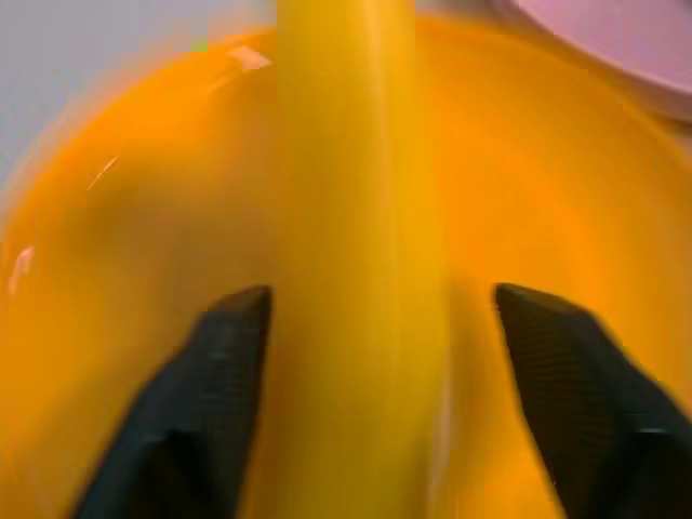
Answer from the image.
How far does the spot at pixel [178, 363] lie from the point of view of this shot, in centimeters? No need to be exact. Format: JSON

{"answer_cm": 7}

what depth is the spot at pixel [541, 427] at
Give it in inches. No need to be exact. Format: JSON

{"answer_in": 3}

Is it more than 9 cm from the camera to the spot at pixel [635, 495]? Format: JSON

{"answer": false}

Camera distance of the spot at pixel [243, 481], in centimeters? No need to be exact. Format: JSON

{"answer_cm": 7}

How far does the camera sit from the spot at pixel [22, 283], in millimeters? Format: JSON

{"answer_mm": 117}

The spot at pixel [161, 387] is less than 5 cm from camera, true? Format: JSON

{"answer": false}

